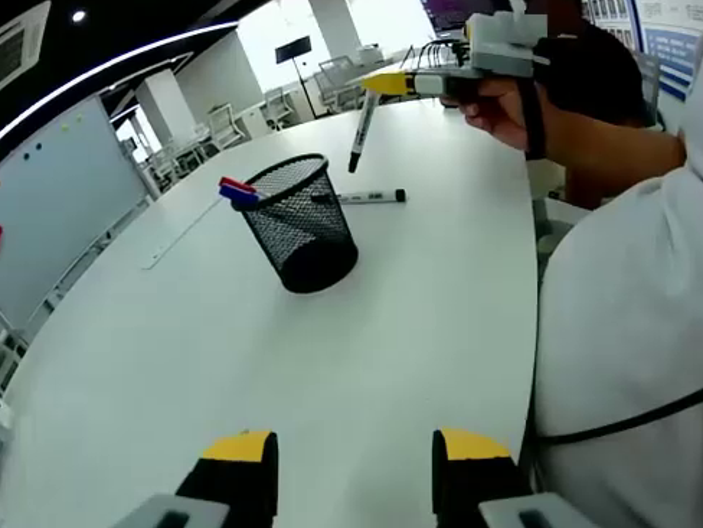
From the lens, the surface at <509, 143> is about 29.5cm away.
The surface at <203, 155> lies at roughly 371.0cm from the camera.
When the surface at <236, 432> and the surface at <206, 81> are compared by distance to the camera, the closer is the surface at <236, 432>.
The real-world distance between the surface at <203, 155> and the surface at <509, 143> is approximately 431.4cm.
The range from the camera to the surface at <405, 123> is 60.6cm.
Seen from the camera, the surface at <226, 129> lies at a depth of 358.4cm.
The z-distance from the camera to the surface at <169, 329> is 30.3cm.
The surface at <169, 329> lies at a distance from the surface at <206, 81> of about 673.0cm.
